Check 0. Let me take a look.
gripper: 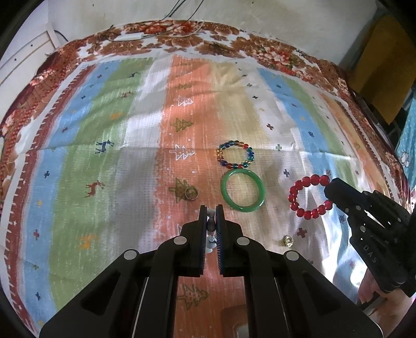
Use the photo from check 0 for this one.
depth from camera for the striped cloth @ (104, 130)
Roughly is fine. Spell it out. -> twenty-five centimetres
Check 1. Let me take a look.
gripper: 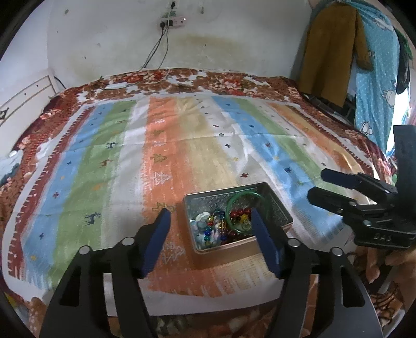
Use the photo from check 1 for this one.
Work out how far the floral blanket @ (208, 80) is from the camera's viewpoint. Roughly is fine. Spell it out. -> ninety-two centimetres
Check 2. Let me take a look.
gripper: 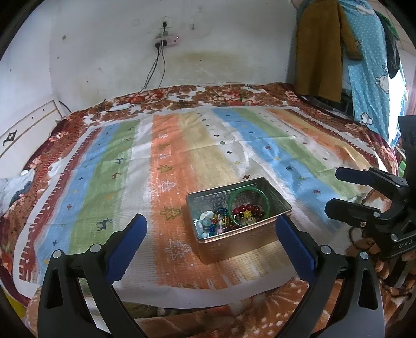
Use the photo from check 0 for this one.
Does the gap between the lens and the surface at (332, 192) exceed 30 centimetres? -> no
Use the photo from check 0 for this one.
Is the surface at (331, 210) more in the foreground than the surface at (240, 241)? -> no
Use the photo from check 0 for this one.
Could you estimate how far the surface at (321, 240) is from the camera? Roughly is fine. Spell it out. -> twenty-two centimetres
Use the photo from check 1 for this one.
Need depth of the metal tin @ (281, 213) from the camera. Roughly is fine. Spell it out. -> twenty-two centimetres
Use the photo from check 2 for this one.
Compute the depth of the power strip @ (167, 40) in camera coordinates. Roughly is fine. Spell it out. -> seventy-eight centimetres
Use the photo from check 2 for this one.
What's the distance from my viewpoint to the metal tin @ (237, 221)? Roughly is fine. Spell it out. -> twenty-eight centimetres
